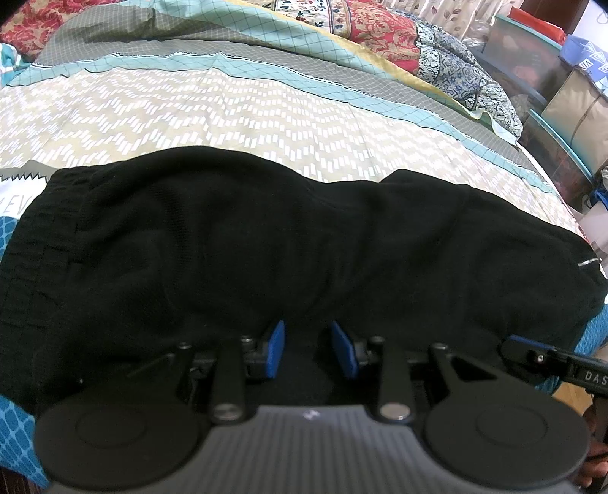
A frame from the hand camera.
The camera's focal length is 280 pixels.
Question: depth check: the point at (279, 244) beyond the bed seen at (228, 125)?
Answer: No

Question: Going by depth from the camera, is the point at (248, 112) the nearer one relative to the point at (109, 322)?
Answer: No

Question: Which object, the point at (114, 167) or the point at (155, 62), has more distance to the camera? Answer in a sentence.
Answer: That would be the point at (155, 62).

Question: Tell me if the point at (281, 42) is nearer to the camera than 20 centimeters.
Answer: No

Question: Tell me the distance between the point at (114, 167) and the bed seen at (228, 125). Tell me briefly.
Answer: Around 17.2 centimeters.

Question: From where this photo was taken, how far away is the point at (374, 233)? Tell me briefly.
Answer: 17.5 centimeters, roughly.

